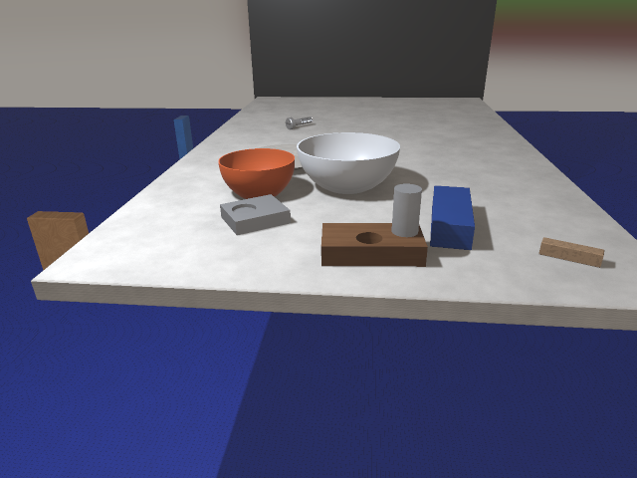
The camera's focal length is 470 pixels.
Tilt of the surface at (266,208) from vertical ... 90°
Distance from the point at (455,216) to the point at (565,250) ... 0.139 m
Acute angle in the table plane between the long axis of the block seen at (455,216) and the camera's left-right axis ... 77°
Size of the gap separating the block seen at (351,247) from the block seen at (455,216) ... 0.014 m
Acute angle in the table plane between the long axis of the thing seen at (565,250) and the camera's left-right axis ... 31°
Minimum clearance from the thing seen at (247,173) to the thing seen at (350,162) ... 0.006 m
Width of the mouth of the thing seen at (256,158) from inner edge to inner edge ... 0.124 m
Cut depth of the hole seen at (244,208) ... 0.006 m
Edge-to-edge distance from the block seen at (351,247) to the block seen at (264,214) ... 0.077 m
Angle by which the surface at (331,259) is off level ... 90°
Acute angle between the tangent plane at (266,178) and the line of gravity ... 9°
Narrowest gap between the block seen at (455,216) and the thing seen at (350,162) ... 0.078 m
